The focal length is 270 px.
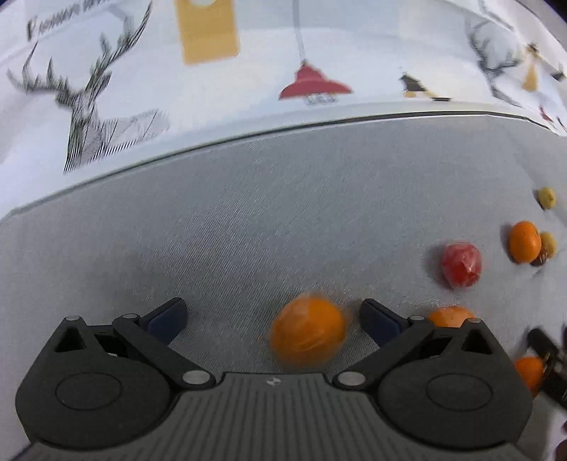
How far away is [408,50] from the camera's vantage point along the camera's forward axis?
0.255 meters

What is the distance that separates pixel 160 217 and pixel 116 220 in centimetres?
3.8

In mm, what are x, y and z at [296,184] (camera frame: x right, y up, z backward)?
(15, 39, -191)

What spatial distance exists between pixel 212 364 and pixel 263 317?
0.041 metres

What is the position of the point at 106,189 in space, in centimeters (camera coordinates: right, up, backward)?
(-14.5, 4.1, -18.9)

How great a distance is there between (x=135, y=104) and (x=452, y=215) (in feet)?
1.058

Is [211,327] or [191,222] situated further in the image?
[191,222]

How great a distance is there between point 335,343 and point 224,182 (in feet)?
0.442

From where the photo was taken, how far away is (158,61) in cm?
21.8

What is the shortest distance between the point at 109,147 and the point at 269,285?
0.676 feet

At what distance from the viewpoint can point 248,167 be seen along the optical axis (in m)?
0.198

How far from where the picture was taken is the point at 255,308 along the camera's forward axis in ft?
0.492

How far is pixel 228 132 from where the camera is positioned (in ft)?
0.712

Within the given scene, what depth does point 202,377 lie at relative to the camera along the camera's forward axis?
6.0 centimetres

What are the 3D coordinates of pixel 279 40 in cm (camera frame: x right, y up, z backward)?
(0.4, 21.9, -23.4)

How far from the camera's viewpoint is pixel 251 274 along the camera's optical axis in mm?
160

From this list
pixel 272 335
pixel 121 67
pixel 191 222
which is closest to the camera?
pixel 272 335

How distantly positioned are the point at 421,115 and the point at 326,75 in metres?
0.115

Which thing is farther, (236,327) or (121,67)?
(121,67)

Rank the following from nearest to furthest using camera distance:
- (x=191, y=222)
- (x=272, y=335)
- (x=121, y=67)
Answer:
(x=272, y=335)
(x=191, y=222)
(x=121, y=67)

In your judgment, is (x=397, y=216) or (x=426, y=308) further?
(x=397, y=216)

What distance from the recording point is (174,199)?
0.184 metres

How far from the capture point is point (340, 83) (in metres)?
0.252
